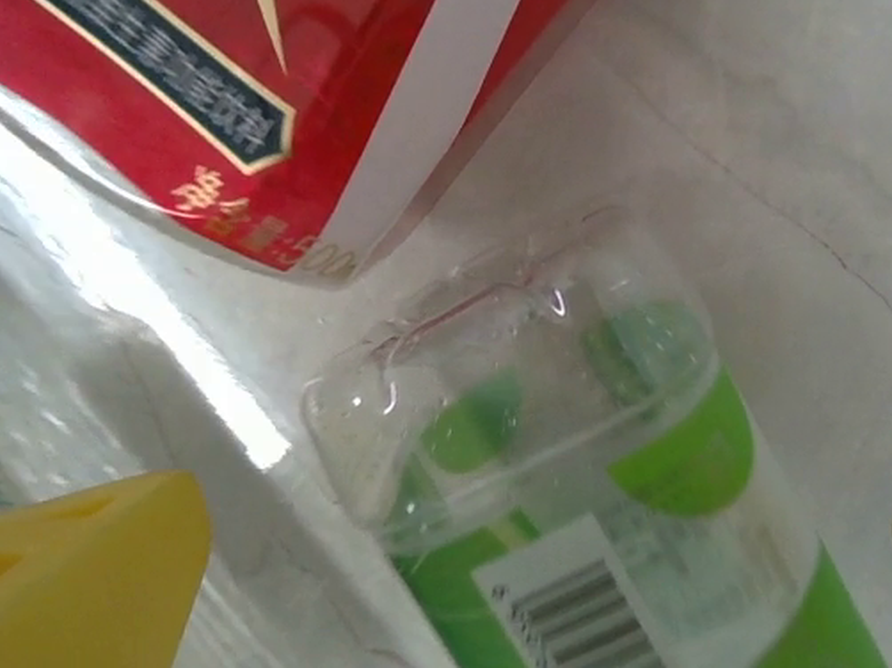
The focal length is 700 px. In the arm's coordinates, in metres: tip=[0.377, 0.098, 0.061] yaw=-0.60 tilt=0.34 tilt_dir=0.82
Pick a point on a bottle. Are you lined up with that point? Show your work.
Bottle: pixel (544, 445)
Going straight down, the gripper lands at: (550, 507)
Error right in the picture ≈ -0.001 m
Error up in the picture ≈ 0.012 m
Picture right, in the arm's axes = (cos(yaw), sin(yaw)) = (cos(-0.60), sin(-0.60)) = (0.825, -0.565)
Picture up, in the arm's axes = (-sin(yaw), cos(yaw)) = (0.565, 0.825)
Move = error right · picture right + error up · picture up = -0.001 · (0.825, -0.565) + 0.012 · (0.565, 0.825) = (0.006, 0.010) m
New position = tip + move = (0.377, 0.098) + (0.006, 0.010) = (0.383, 0.108) m
Length of the move = √(0.006² + 0.010²) = 0.012 m
Lined up (within 0.02 m)? 0.012 < 0.02, so yes
